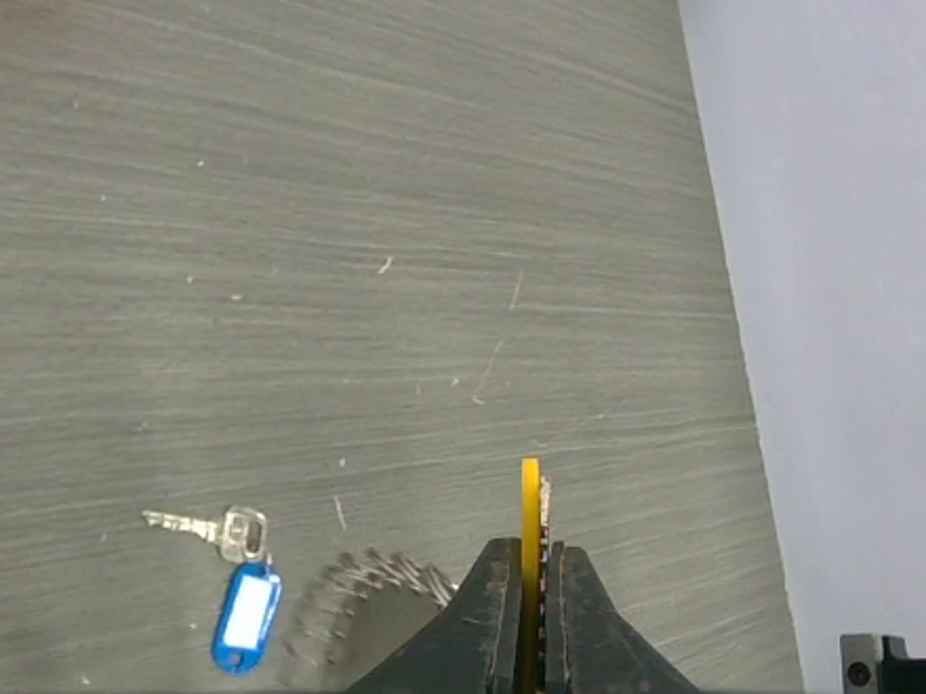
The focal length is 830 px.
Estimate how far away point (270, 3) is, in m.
0.420
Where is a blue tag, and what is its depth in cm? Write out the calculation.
Location: (255, 587)
Endpoints: (232, 671), (263, 562)
Apparent size = sqrt((263 - 232)**2 + (671 - 562)**2) = 113 px
Real size ~ 4.8 cm
Distance from the camera = focal length * real size / apparent size = 830 * 4.8 / 113 = 35.3 cm
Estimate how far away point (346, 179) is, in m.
0.435
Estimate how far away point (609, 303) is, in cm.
56.2
